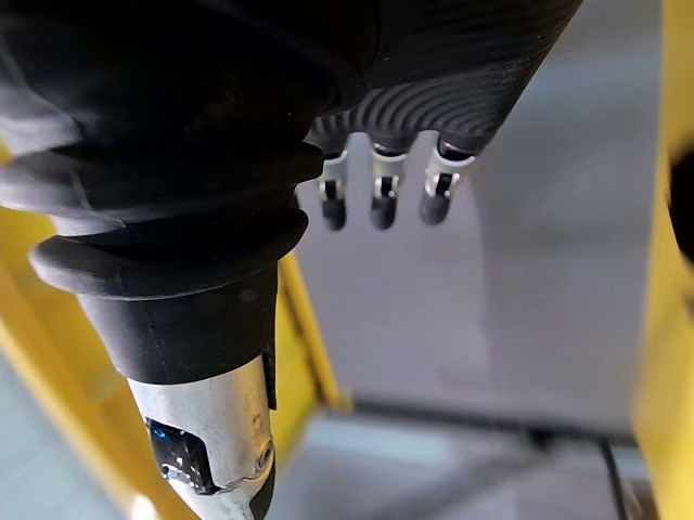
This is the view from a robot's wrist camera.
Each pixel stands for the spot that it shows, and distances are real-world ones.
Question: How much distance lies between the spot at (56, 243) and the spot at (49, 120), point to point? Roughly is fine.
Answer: 3 cm

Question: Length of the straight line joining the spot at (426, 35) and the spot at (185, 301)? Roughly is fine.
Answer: 10 cm

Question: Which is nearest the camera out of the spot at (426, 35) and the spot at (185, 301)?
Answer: the spot at (426, 35)

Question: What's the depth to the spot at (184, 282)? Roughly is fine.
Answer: 9 cm

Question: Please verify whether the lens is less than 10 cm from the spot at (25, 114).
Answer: yes

